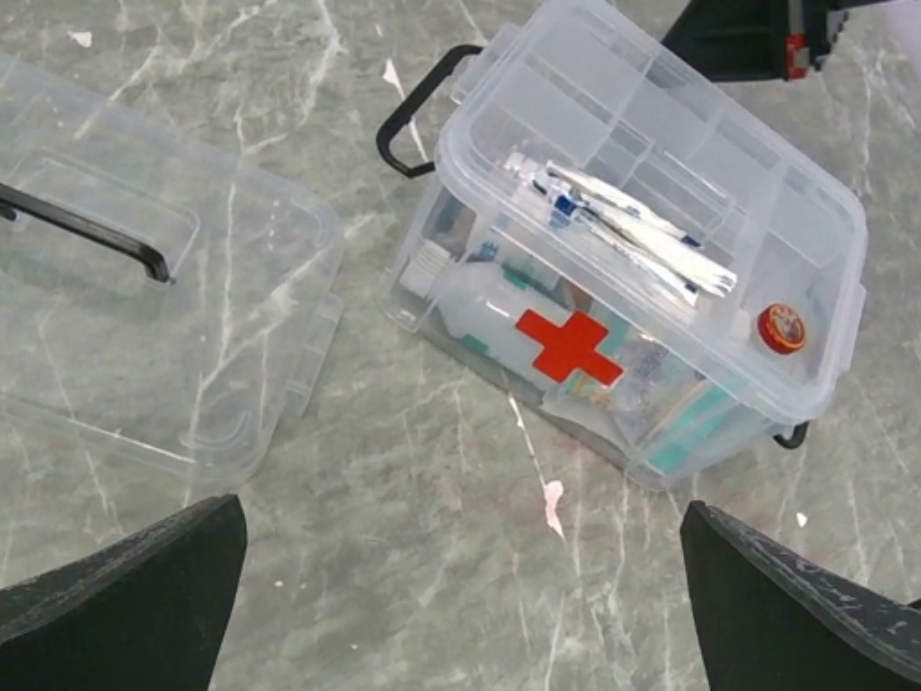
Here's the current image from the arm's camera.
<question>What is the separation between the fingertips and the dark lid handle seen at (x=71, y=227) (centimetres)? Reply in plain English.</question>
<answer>The gap between the jaw tips and the dark lid handle seen at (x=71, y=227) is about 26.5cm.</answer>
